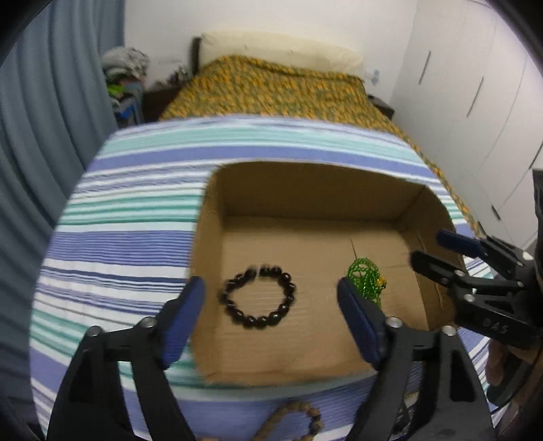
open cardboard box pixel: (305, 183)
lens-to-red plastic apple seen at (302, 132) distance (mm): Not visible
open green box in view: N
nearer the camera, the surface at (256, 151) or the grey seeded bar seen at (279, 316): Not visible
